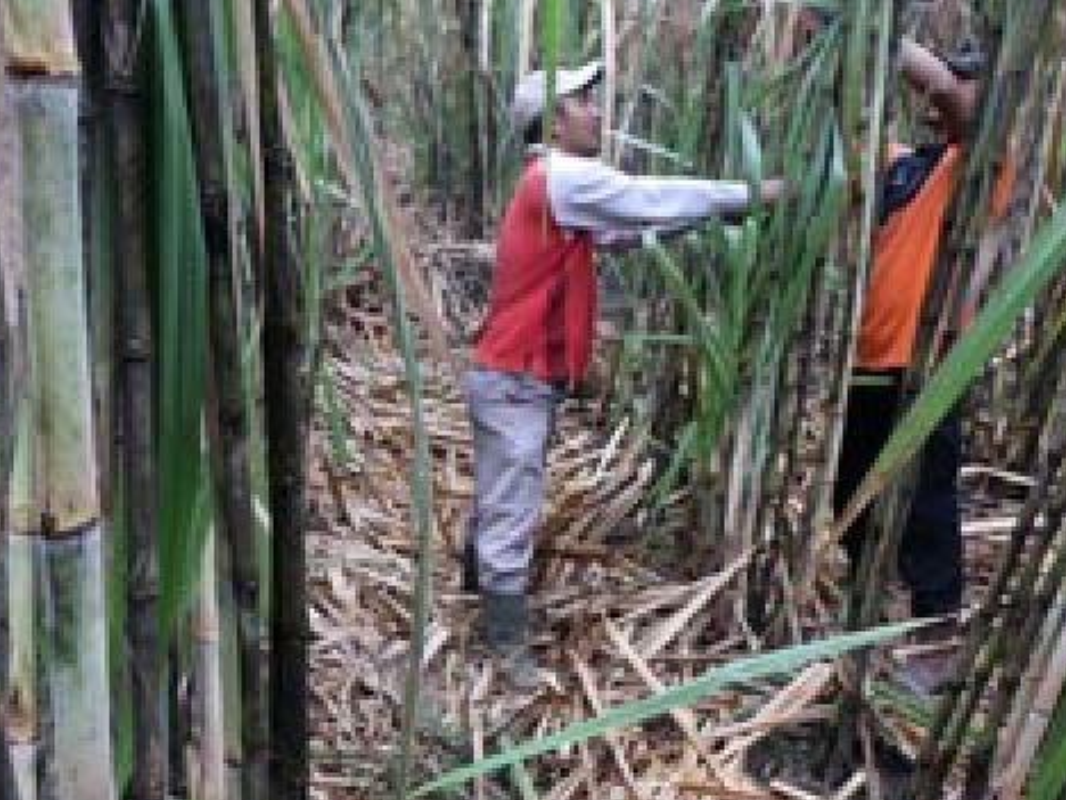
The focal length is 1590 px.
Prompt: Is the dark trousers at x=925, y=495 in front of the point at x=263, y=792, as seen from the camera?
Response: No.

Prompt: Now find how far the sugarcane stalk at x=290, y=582 is from the dark trousers at x=925, y=495.
Response: Approximately 312cm.

Prompt: Please tell me the depth of the sugarcane stalk at x=290, y=582 as seen from the camera.
Response: Approximately 211cm.

Prompt: In three-dimensional space, how far apart are the point at x=263, y=792 and the point at x=928, y=575?
Response: Approximately 314cm.

Prompt: Find the depth of the point at x=256, y=650.
Response: Approximately 214cm.

Prompt: What distance is the point at x=928, y=575 from the camera at?
Response: Approximately 478cm.

